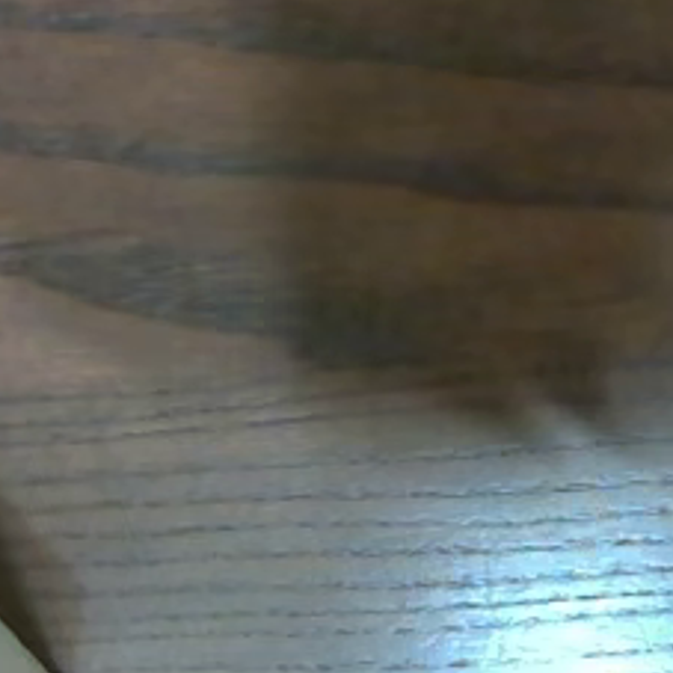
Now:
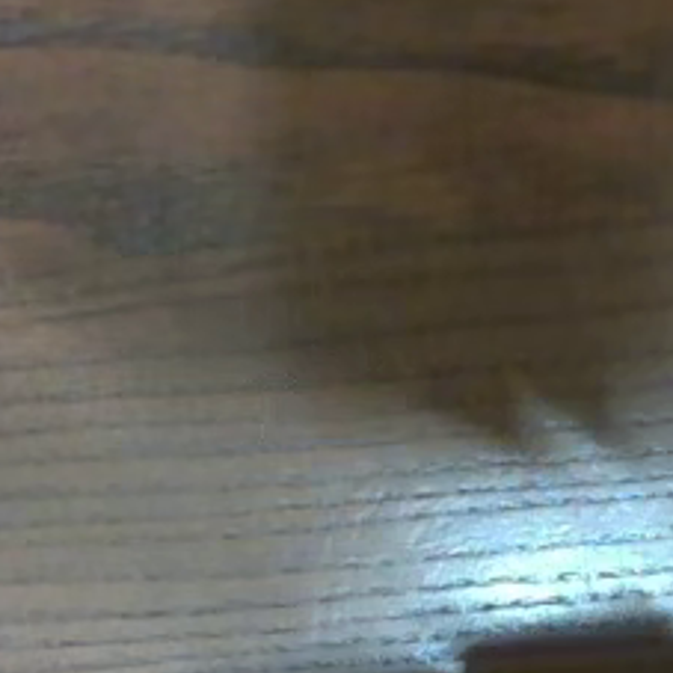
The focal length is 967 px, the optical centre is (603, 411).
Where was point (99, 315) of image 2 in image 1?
[297, 423]
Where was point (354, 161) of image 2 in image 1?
[548, 288]
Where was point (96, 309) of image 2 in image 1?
[295, 417]
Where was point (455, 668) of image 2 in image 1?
out of view
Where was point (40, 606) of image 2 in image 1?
out of view
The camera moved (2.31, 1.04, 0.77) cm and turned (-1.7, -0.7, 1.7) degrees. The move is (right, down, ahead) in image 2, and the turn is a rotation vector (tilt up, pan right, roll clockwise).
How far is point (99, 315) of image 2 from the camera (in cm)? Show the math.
Match in image 1: (297, 423)
Lens distortion: small
Without the rotation = (297, 423) rotated by (1.7, 0.7, -1.7) degrees = (310, 403)
Disparity in x = 310 - 99 = 211 px
Pixels from centre = 310 - 603 = -293 px
Depth = (focal length * move right - pixels from centre * move ahead) / disparity = (967 * 2.31 - (-293) * 0.77) / 211 = (2233.77 - (-225.61)) / 211 = 2459.38 / 211 = 11.7 cm
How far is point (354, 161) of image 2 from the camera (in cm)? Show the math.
Match in image 1: (548, 288)
Lens distortion: small
Without the rotation = (548, 288) rotated by (1.7, 0.7, -1.7) degrees = (556, 260)
Disparity in x = 556 - 354 = 202 px
Pixels from centre = 556 - 603 = -47 px
Depth = (focal length * move right - pixels from centre * move ahead) / disparity = (967 * 2.31 - (-47) * 0.77) / 202 = (2233.77 - (-36.19)) / 202 = 2269.96 / 202 = 11.2 cm
